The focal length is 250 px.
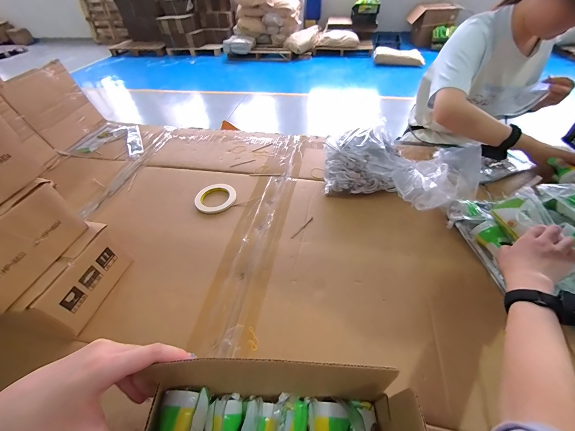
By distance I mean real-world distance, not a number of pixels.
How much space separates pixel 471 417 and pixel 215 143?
3.072 ft

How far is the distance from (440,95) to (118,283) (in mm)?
935

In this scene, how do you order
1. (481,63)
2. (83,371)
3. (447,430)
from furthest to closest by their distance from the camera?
(481,63), (447,430), (83,371)

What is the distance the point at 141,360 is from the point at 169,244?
0.401 meters

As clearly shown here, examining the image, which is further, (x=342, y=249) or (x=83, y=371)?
(x=342, y=249)

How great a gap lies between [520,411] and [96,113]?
54.55 inches

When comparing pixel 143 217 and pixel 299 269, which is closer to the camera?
pixel 299 269

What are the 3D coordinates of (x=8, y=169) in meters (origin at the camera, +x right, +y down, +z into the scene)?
(-0.407, -0.067, 0.363)

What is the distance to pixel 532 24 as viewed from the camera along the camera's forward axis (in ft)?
2.201

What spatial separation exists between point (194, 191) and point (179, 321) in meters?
0.369

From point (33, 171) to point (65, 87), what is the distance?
0.744 m

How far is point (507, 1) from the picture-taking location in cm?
71.7

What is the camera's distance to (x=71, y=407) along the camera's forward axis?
0.660 ft

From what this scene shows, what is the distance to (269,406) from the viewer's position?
1.065ft

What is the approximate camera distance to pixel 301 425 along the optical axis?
0.317 meters

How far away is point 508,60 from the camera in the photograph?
30.00 inches

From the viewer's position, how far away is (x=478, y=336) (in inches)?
16.22

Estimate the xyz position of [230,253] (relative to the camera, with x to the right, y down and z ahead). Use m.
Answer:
(-0.129, 0.087, 0.566)

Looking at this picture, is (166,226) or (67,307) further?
(166,226)

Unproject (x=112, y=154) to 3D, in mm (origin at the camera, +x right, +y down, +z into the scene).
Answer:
(-614, -212, 873)

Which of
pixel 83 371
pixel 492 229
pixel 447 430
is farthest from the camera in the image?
pixel 492 229

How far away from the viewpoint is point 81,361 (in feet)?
0.715

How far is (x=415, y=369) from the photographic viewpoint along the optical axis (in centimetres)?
39.1
